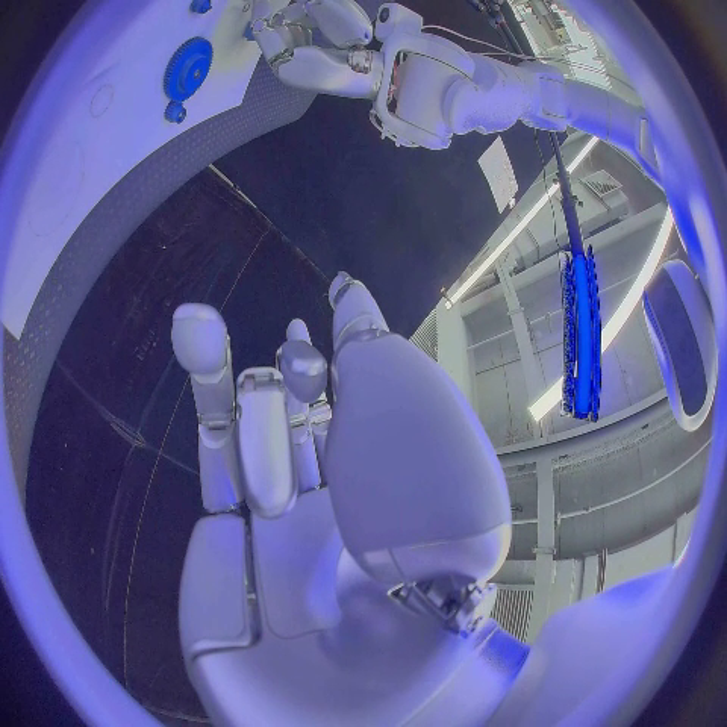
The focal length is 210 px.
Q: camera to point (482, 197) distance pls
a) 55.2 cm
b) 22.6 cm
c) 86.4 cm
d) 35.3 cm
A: c)
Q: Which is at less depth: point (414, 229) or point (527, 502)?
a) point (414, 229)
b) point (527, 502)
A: a)
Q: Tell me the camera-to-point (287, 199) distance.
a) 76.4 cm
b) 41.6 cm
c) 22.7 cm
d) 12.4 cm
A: a)
